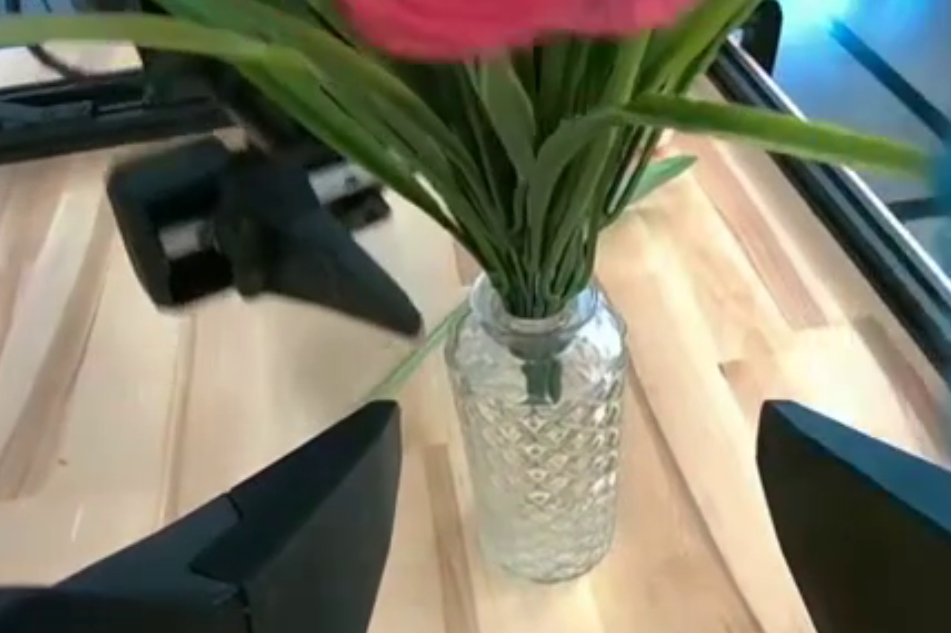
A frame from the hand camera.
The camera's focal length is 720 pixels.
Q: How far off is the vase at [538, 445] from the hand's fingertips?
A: about 4.2 in
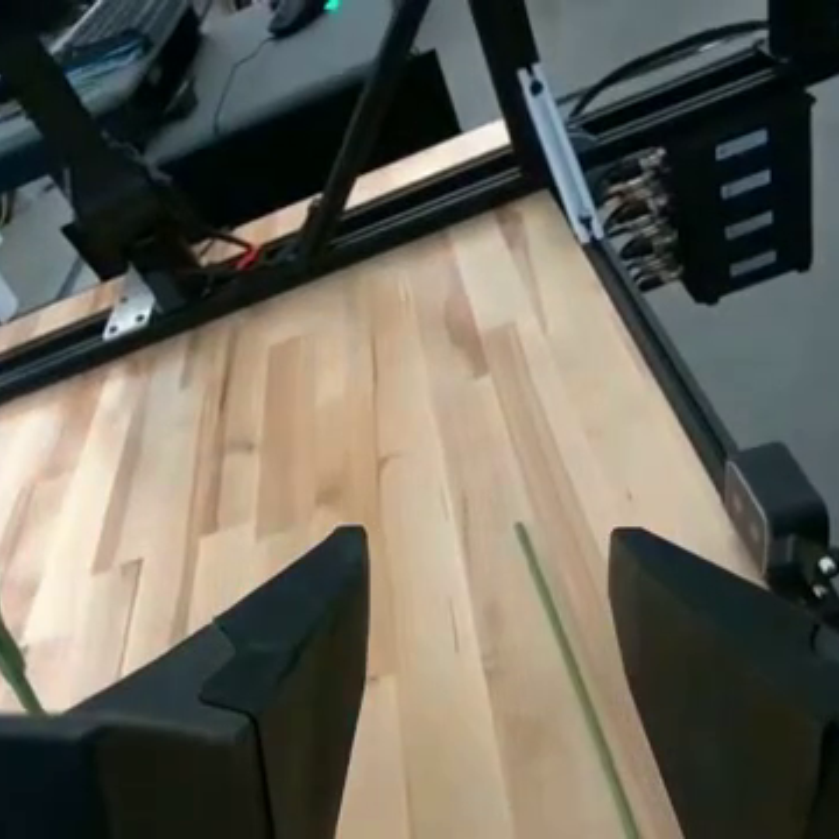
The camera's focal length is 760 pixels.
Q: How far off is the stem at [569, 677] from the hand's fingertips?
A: about 10.5 in
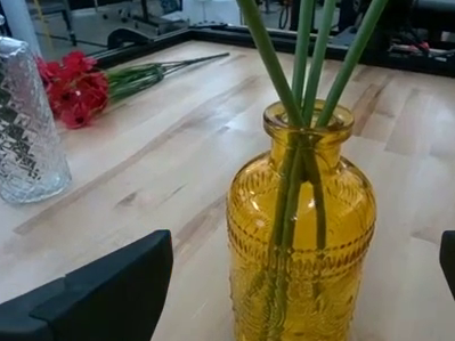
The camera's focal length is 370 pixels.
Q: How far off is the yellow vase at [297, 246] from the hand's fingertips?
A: about 1.1 in
